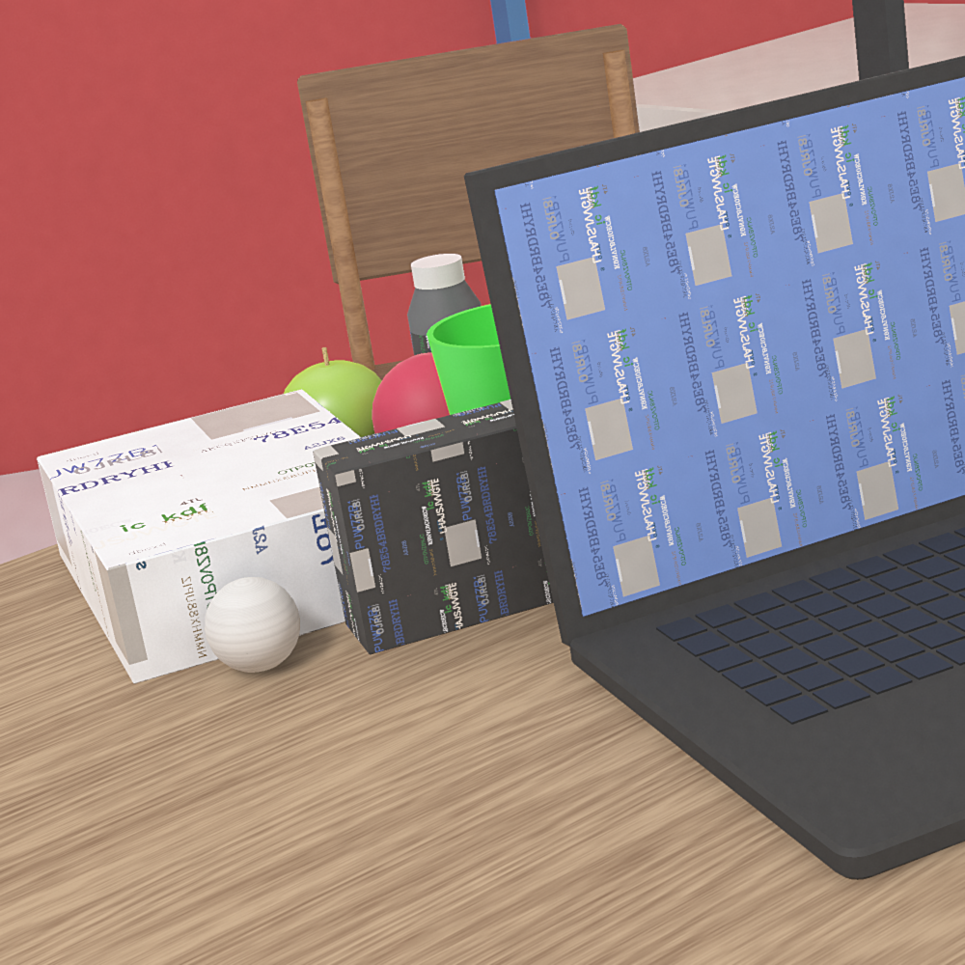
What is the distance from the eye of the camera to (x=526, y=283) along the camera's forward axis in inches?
33.04

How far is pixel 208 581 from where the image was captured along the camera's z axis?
0.92 m

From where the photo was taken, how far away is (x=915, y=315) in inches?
35.77

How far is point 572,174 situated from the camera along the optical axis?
2.758ft

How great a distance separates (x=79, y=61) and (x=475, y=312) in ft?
9.56

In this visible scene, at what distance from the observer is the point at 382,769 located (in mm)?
808

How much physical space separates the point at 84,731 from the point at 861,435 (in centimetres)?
36.7

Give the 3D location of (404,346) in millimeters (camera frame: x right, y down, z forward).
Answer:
(-153, -266, 3981)

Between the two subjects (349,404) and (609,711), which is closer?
(609,711)

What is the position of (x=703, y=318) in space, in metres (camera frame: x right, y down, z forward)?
(0.095, -0.070, 0.871)

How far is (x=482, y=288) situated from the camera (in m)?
3.95

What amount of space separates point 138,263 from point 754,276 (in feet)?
10.29

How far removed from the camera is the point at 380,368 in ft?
8.77

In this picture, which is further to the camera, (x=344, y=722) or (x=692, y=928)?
(x=344, y=722)

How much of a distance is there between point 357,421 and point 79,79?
2.82 meters

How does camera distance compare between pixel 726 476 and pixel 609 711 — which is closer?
pixel 609 711

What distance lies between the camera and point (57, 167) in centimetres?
382.6

